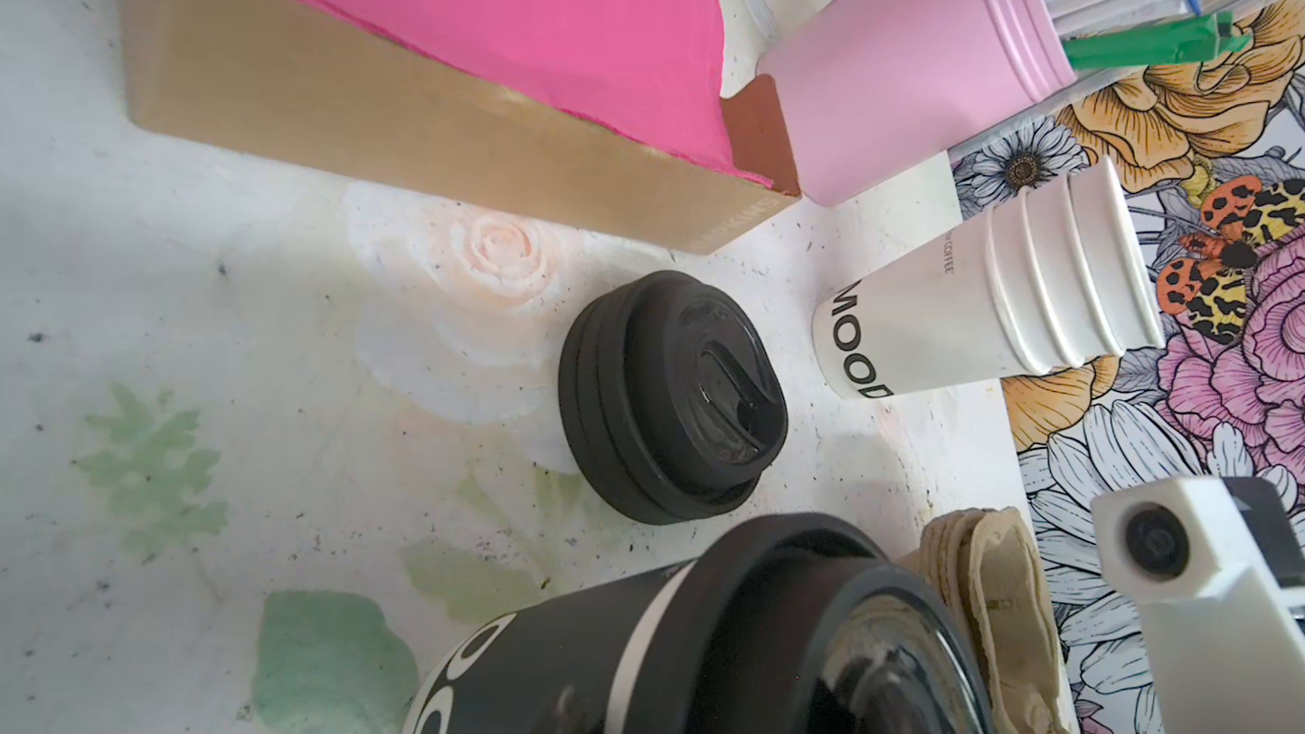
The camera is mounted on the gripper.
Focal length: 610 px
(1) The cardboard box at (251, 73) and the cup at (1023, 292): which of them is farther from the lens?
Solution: cup
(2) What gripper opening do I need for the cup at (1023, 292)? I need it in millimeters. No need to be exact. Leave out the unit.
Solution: 74
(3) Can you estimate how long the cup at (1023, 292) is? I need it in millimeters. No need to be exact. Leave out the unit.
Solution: 156
